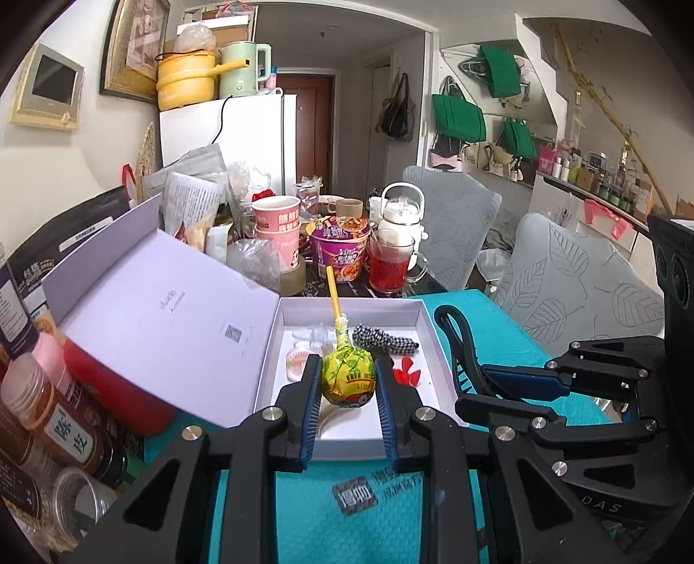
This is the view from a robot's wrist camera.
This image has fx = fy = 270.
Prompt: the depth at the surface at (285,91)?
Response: I'd say 283 centimeters.

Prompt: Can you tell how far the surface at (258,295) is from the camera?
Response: I'd estimate 36 centimeters.

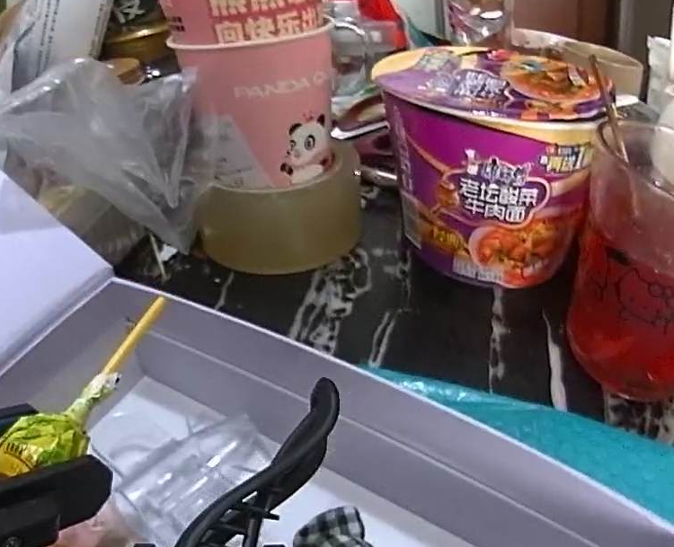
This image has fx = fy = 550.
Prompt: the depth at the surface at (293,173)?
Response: I'd say 29 centimeters.

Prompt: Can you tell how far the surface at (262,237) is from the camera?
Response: I'd estimate 30 centimeters.

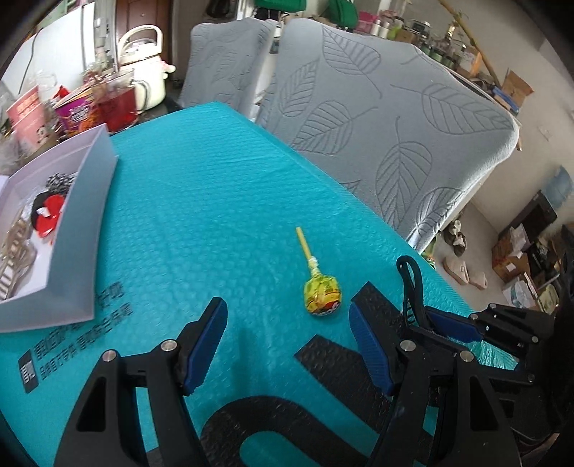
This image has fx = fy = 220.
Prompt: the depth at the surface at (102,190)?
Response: I'd say 17 centimeters.

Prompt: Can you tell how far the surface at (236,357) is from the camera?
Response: I'd estimate 13 centimeters.

